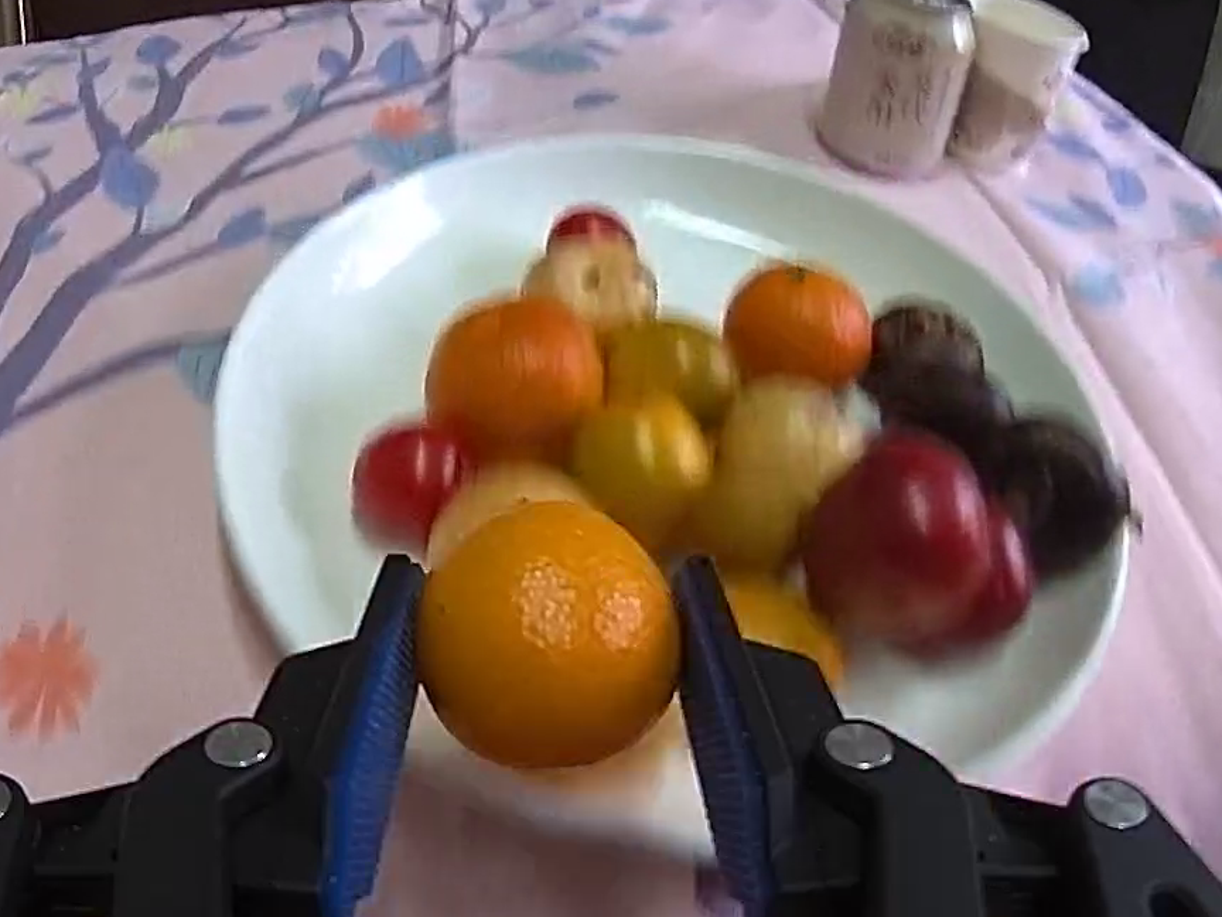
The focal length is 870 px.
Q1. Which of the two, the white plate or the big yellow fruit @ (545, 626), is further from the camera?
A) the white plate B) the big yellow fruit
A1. A

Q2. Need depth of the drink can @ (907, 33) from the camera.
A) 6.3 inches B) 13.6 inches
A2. B

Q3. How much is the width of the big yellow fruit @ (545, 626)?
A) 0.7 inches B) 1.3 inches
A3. B

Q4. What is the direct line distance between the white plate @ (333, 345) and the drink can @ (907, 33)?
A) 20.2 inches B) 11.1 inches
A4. B

